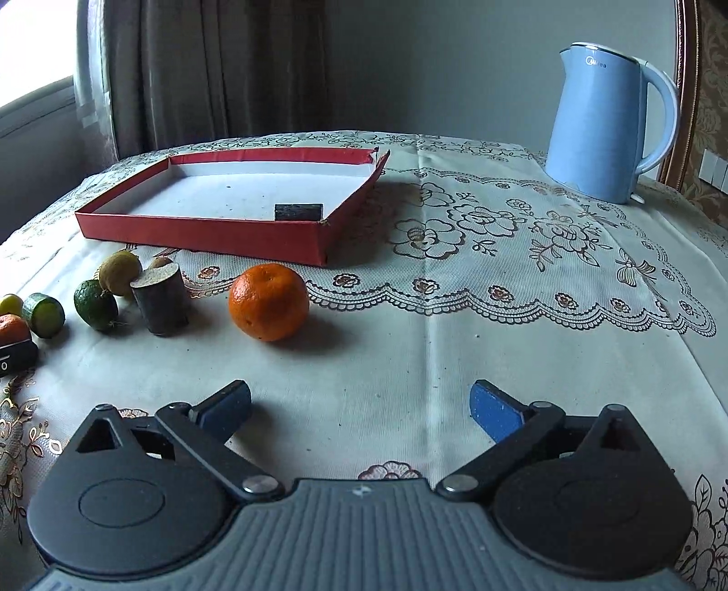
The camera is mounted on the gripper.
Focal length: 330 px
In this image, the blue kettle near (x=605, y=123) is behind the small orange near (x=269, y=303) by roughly 0.160 metres.
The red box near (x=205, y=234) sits 0.239 metres from the camera.
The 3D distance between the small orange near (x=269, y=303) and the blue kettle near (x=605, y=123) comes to 0.478 metres.
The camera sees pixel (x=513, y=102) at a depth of 0.840 metres.
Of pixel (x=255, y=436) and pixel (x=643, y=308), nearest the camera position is pixel (x=255, y=436).
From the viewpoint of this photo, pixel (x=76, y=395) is 0.141 metres away.
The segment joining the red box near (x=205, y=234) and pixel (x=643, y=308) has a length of 0.349 metres.
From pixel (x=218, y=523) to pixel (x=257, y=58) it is 1.225 metres.
